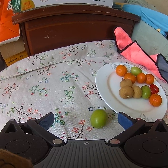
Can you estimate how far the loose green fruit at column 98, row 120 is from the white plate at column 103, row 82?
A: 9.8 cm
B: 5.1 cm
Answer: A
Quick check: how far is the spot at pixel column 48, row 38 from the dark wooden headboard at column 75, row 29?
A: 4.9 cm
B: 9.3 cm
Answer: B
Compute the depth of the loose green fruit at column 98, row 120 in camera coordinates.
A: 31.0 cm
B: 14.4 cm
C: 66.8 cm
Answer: B
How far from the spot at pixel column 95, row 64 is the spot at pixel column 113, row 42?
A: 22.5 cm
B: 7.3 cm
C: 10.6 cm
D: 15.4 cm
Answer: D
